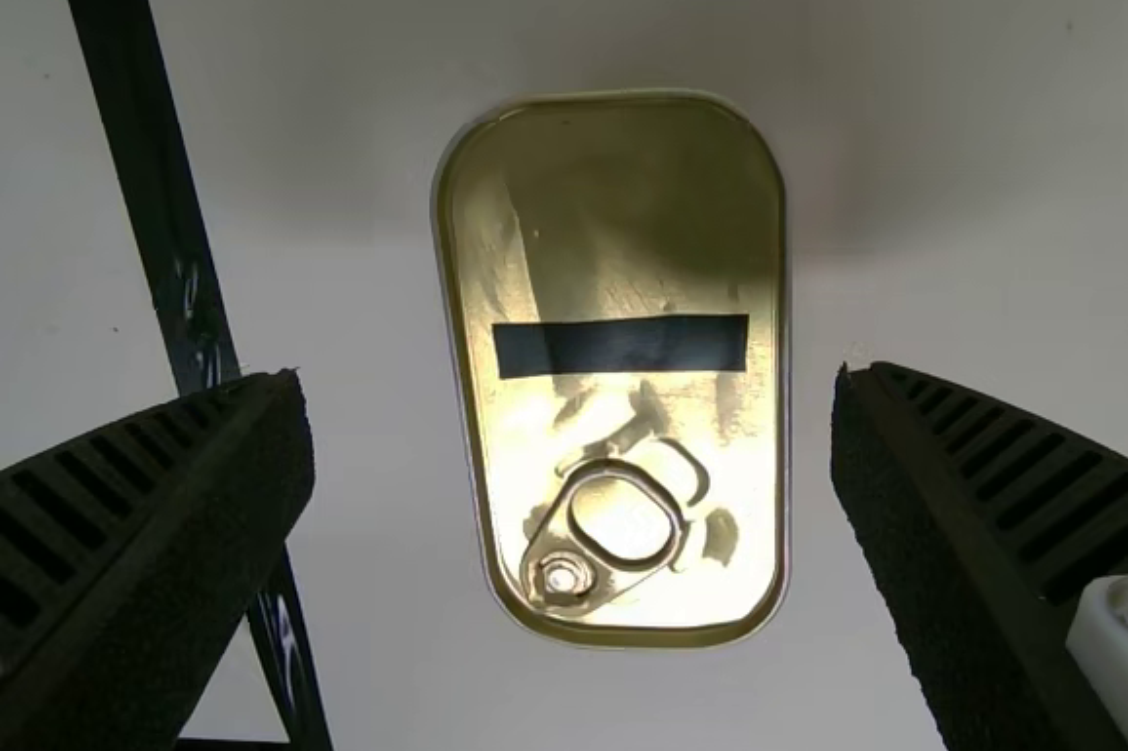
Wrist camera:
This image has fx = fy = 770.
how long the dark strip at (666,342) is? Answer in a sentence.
It's about 4.3 centimeters long.

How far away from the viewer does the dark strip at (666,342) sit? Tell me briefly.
Roughly 13.0 centimeters.

